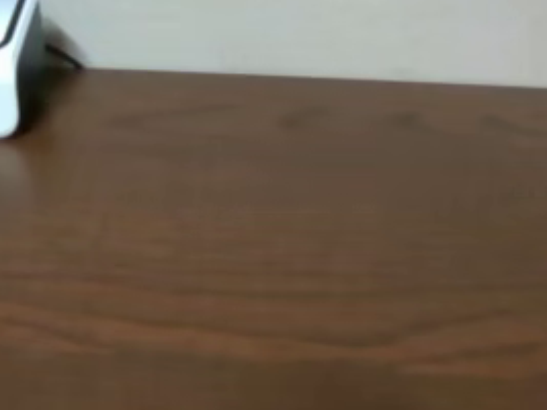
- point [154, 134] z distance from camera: 49.6 cm
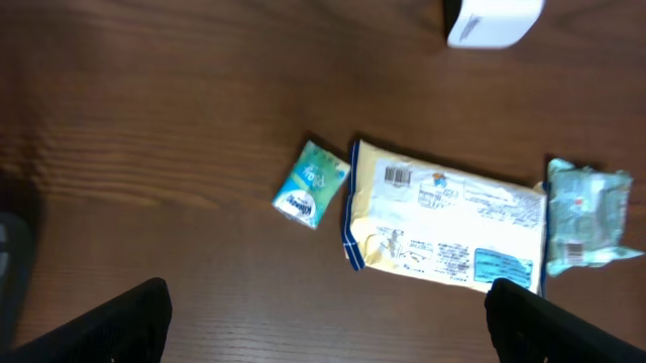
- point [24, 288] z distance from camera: 31.7 cm
